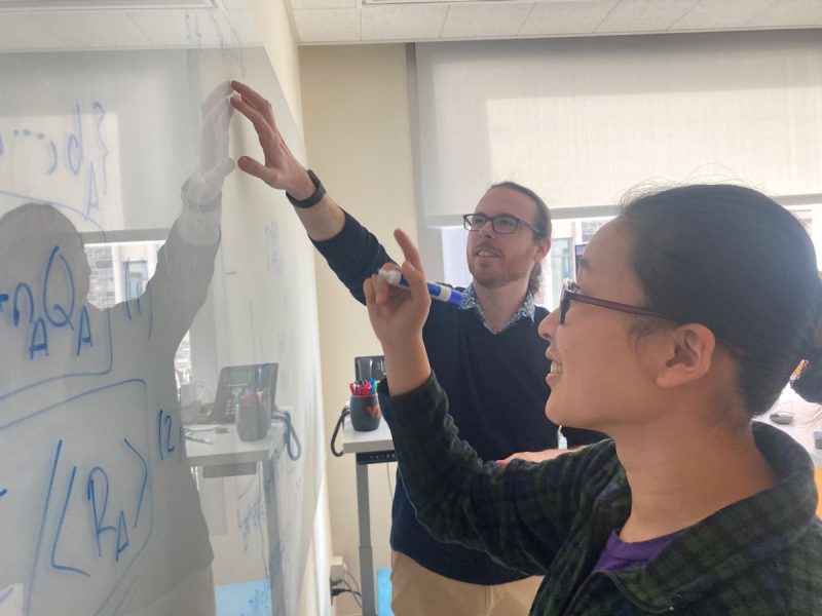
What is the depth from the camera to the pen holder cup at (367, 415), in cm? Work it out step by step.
Opposite edges: (365, 395), (365, 432)
True span across the view ≈ 12.9 cm
Apparent span = 432 - 395 = 37 px
Focal length ≈ 560 px
Depth = focal length × true span / apparent span = 560 × 12.9 / 37 = 195.2 cm
